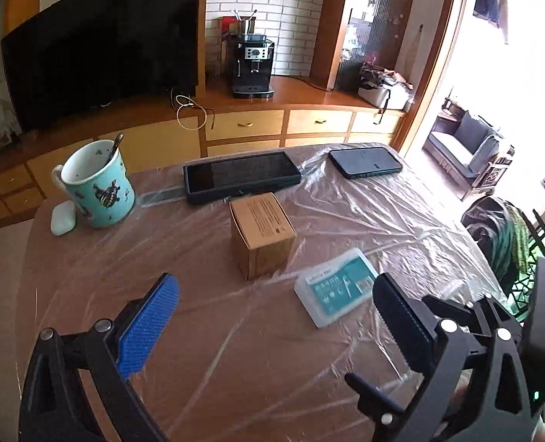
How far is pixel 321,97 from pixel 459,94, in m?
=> Looks like 2.348 m.
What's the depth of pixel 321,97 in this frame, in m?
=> 1.297 m from the camera.
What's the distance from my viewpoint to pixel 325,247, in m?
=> 0.270 m or so.
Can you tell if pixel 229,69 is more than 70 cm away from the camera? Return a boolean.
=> True
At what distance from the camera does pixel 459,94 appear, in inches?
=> It's about 76.7 in away.
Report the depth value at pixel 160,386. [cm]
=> Its depth is about 15.4 cm.
